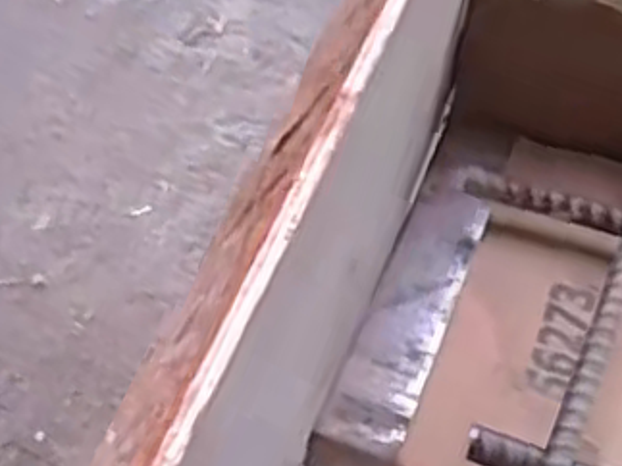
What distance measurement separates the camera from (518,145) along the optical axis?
0.45m

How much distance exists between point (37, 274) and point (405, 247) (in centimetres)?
59.9

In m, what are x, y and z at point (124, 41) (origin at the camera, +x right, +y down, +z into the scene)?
(-0.186, -0.191, 1.135)

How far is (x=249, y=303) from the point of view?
229 millimetres

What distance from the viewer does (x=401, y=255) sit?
1.398 feet

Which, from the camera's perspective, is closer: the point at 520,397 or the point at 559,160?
the point at 520,397

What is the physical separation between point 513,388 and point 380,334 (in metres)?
0.05

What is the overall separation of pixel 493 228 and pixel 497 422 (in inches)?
2.92

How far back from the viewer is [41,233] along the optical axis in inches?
38.94

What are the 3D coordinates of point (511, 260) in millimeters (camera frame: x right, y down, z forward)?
(70, 10, 413)

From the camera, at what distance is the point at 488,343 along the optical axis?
1.290 feet

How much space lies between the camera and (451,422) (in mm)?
377

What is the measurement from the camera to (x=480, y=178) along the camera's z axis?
415mm

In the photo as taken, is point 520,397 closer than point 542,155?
Yes

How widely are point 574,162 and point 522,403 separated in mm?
123

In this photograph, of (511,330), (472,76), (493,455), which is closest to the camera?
(493,455)

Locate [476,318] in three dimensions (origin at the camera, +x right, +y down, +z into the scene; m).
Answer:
(0.056, 0.029, 0.398)

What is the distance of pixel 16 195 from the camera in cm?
100.5

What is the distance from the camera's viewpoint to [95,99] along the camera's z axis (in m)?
1.09

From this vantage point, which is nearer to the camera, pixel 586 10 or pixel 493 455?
pixel 493 455

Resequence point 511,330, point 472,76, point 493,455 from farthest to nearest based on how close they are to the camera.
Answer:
1. point 472,76
2. point 511,330
3. point 493,455

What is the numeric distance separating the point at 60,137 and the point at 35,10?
177 millimetres

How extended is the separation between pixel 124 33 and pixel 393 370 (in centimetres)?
80.9
